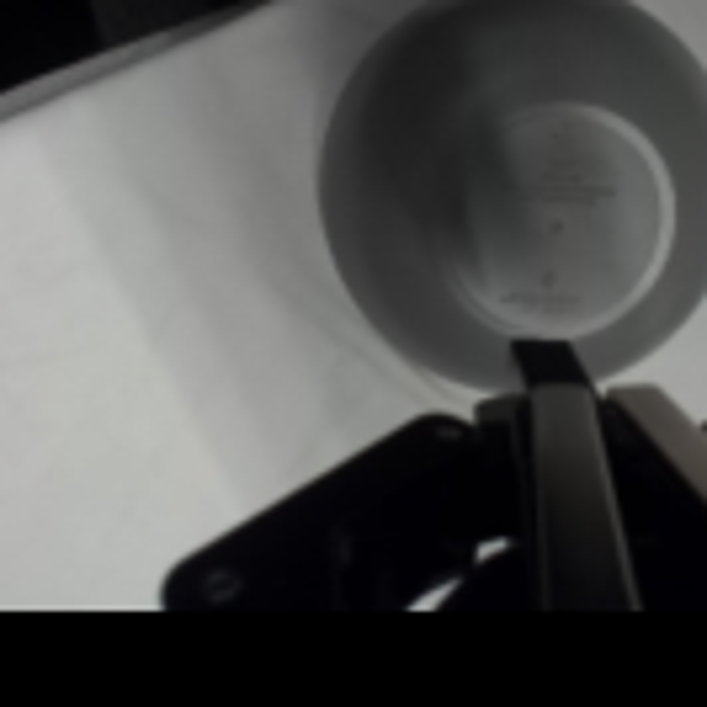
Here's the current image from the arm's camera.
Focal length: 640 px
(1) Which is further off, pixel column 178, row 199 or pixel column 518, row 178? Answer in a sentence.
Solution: In terms of distance to the camera, between pixel column 178, row 199 and pixel column 518, row 178 the larger belongs to pixel column 178, row 199.
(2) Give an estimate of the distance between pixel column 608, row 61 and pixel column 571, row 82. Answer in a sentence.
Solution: The distance from pixel column 608, row 61 to pixel column 571, row 82 is 0.018 m.
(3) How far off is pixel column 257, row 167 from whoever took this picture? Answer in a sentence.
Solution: The depth of pixel column 257, row 167 is 0.269 m.
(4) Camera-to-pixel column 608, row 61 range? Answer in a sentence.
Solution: Looking through the camera, pixel column 608, row 61 is about 0.209 m away.
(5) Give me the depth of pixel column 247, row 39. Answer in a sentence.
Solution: The camera's distance to pixel column 247, row 39 comes out to 0.250 m.
